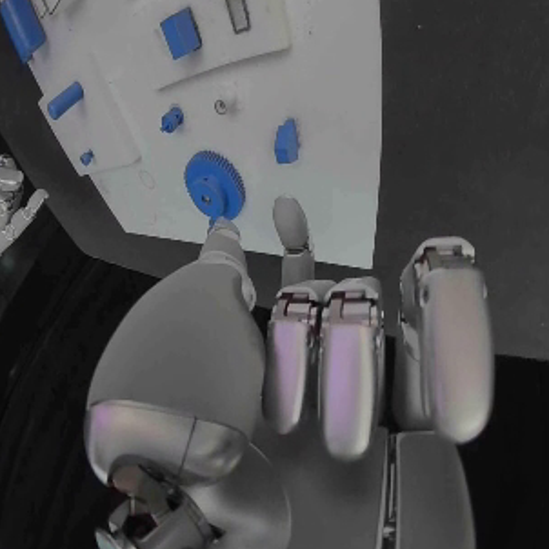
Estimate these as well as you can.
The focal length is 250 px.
What's the z-distance of the gear located at (209, 184) from the camera (centimeters)? approx. 19.3 cm
What's the z-distance of point (224, 106) from the camera (centimeters)? approx. 14.5 cm
What's the z-distance of point (108, 222) from the camera (centimeters)? approx. 36.9 cm
What's the z-distance of point (169, 15) from the camera (centimeters)? approx. 11.2 cm
